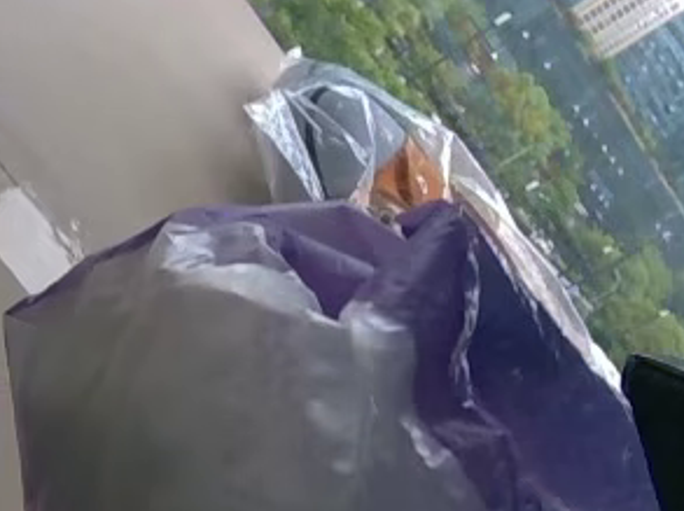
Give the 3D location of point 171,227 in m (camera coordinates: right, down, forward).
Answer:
(-0.020, -0.003, 0.109)

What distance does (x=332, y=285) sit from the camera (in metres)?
0.113

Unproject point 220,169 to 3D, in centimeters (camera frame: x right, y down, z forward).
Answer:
(-6.5, -4.5, 48.5)

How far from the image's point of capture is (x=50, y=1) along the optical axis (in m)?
0.411

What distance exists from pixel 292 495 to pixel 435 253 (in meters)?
0.041

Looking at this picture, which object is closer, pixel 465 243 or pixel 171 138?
pixel 465 243

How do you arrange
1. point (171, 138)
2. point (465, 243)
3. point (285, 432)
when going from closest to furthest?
point (285, 432) → point (465, 243) → point (171, 138)

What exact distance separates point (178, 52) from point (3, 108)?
0.691 feet

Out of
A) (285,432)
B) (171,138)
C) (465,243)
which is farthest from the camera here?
(171,138)

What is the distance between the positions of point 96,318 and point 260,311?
20 mm

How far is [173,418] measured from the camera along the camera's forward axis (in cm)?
8.8

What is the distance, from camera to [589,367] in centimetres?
11.9

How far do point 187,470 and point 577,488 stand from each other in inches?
1.84

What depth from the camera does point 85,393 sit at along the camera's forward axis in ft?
0.314

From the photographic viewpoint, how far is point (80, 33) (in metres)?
0.420

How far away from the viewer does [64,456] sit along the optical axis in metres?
0.095

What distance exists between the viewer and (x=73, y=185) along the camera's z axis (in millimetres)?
340

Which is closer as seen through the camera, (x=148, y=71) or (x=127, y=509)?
(x=127, y=509)

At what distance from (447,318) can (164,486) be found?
40mm

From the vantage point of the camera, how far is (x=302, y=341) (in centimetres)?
9.2

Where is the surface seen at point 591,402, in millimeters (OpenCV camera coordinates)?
(29, 18, 114)
